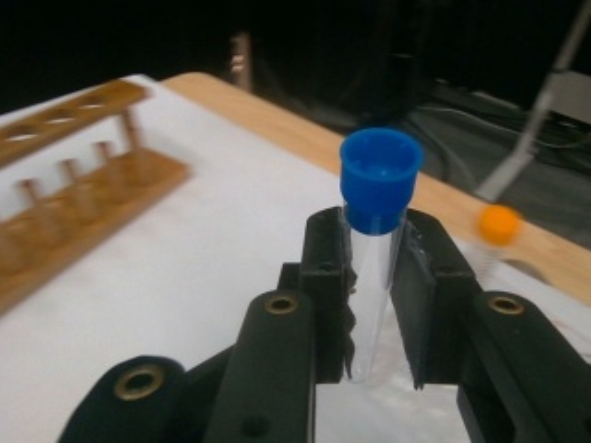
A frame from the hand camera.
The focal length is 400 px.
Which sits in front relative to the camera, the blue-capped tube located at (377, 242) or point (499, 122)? Going with the blue-capped tube located at (377, 242).
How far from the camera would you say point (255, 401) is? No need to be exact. It's roughly 5 centimetres from the lens.
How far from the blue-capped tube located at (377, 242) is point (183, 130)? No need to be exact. It's about 44 centimetres.
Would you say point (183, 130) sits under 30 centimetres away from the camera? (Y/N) N
